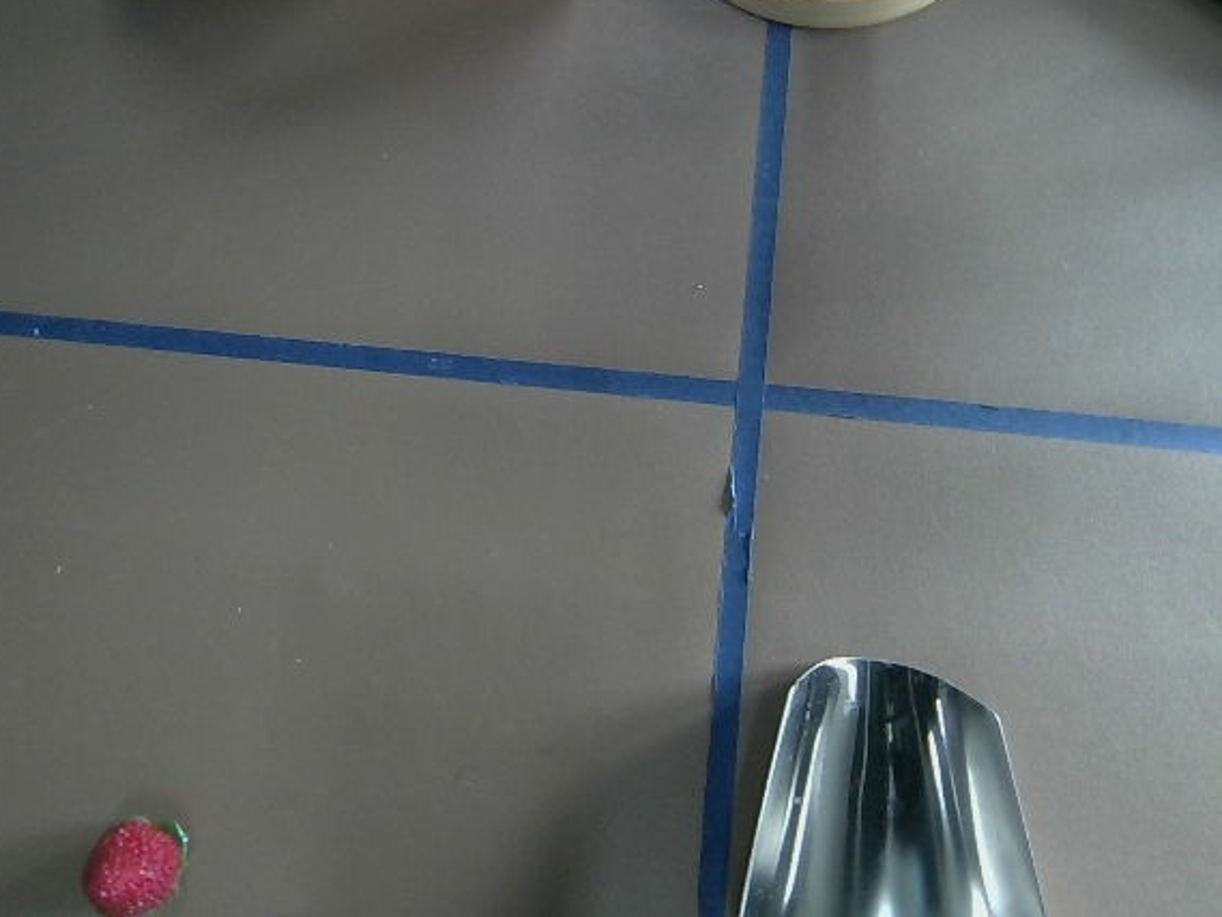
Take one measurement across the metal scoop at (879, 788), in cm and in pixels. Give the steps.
Actual span ≈ 8.1 cm
Opposite edges: (765, 788), (1014, 788)
Apparent span = 1014 - 765 = 249 px
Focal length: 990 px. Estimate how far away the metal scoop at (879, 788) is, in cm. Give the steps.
Depth = focal length * actual span / apparent span = 990 * 8.1 / 249 = 32.2 cm
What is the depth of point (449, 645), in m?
0.366
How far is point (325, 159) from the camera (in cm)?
40.8
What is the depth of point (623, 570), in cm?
36.7
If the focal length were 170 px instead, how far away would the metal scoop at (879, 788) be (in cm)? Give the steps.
Depth = focal length * actual span / apparent span = 170 * 8.1 / 249 = 5.5 cm
